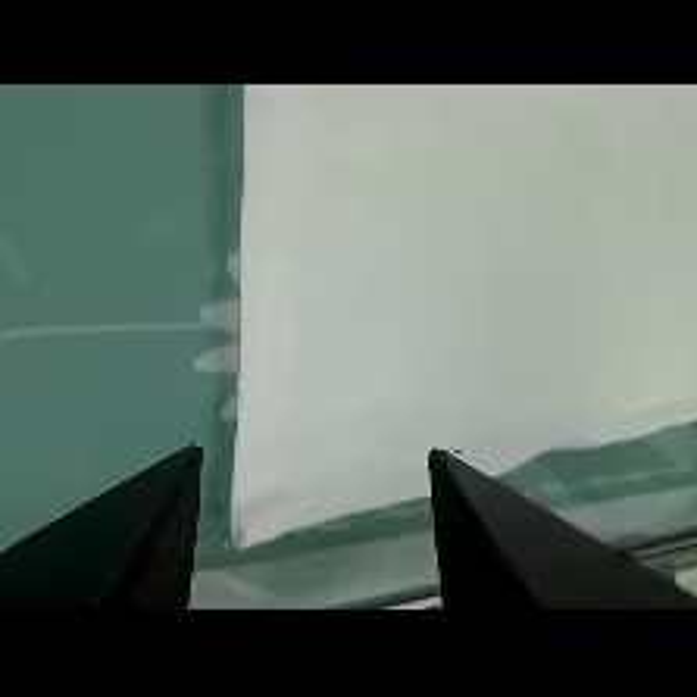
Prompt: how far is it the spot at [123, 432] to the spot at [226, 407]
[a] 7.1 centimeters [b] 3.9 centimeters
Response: b

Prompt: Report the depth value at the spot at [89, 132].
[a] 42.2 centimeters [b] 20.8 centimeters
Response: b

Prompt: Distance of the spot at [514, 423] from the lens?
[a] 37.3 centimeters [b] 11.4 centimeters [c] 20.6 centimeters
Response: a

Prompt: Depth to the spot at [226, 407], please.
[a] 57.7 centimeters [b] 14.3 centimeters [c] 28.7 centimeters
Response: c

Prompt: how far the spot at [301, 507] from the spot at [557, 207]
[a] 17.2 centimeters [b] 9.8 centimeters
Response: a

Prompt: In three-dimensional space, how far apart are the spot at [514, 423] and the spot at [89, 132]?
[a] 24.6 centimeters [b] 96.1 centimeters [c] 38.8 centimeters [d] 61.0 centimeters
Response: a

